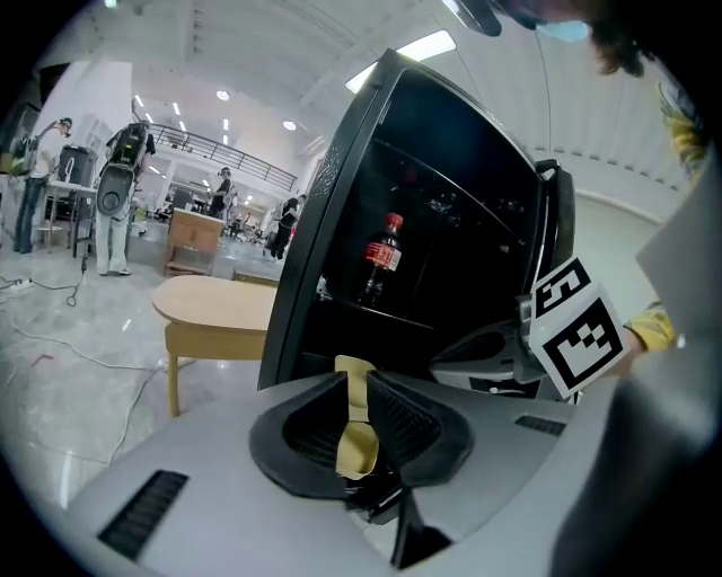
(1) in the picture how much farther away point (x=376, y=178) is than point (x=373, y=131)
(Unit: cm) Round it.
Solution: 10 centimetres
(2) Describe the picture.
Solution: A gripper's black fingers are in front of an open black cabinet like a mini fridge with a bottle inside, in a large bright room with tables and people in the background.
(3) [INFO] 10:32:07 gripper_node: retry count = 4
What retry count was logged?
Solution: 4
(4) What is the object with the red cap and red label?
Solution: A bottle of dark soda
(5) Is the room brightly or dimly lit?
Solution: Brightly lit
